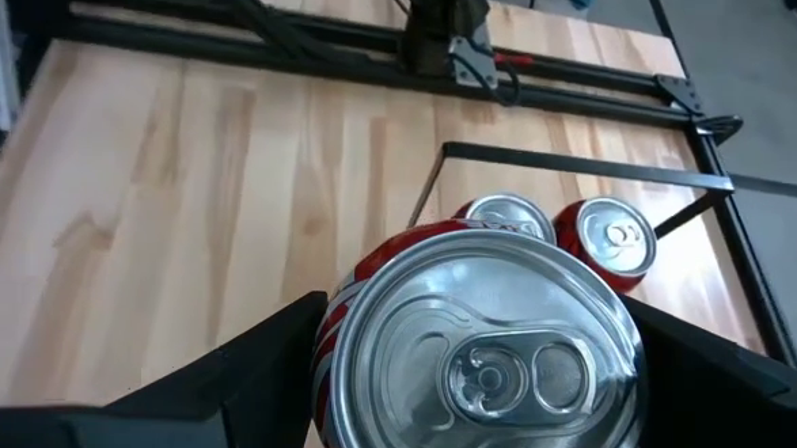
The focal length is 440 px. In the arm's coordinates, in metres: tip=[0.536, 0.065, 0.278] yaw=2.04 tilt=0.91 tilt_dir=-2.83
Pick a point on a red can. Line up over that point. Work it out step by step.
Red can: pixel (482, 359)
Where the gripper would land: (472, 316)
Gap right in the image ≈ -0.004 m
Gap up in the image ≈ -0.016 m
Image right, in the arm's axes = (cos(yaw), sin(yaw)) = (cos(2.04), sin(2.04)) = (-0.452, 0.892)
Image up, in the arm's axes = (-sin(yaw), cos(yaw)) = (-0.892, -0.452)
Move = gap right * image right + gap up * image up = -0.004 * (-0.452, 0.892) + (-0.016) * (-0.892, -0.452) = (0.016, 0.004) m
Goal = tip + move = (0.536, 0.065) + (0.016, 0.004) = (0.552, 0.069) m
Length of the move = sqrt(0.016^2 + 0.004^2) = 0.016 m
Lined up already (within 0.02 m)? 0.016 < 0.02, so yes
